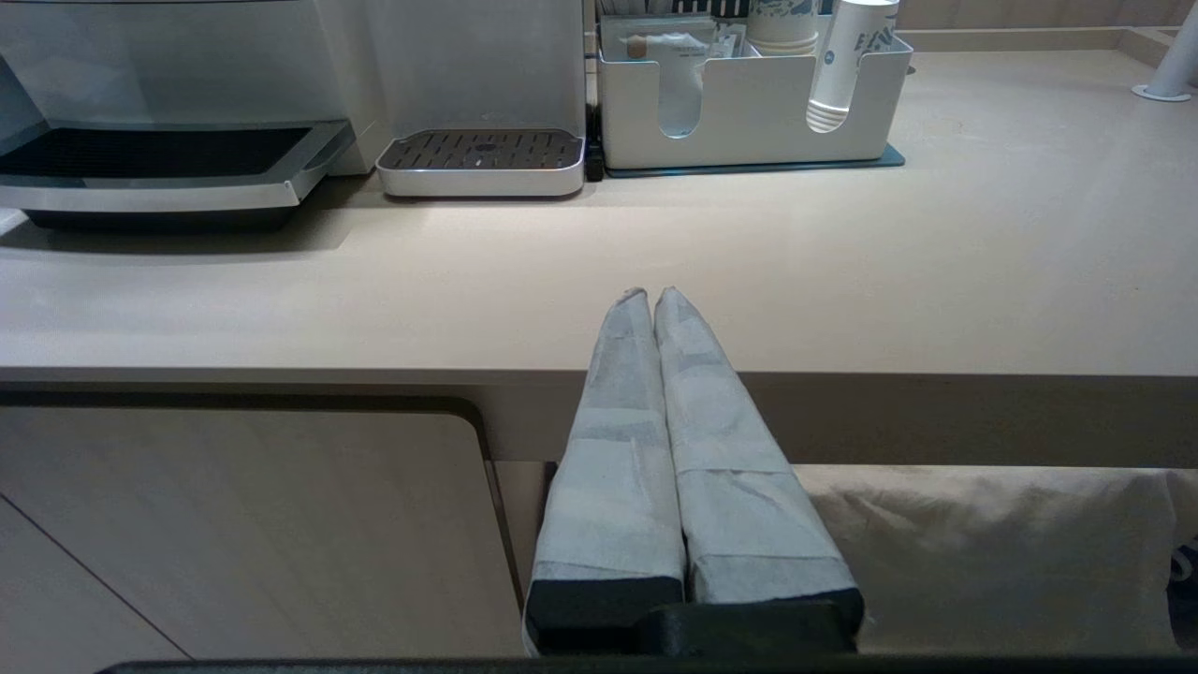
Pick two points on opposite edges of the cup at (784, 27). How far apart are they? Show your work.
Physical size ≈ 6.6 cm
Opposite edges: (747, 27), (816, 27)
Apparent size = 816 - 747 = 69 px
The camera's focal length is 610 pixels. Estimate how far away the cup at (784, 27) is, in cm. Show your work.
Distance from the camera = focal length * physical size / apparent size = 610 * 6.6 / 69 = 58.3 cm
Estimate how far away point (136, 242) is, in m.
0.514
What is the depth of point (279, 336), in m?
0.413
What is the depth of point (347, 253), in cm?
49.3
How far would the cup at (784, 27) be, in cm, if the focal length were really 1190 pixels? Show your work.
Distance from the camera = focal length * physical size / apparent size = 1190 * 6.6 / 69 = 113.8 cm
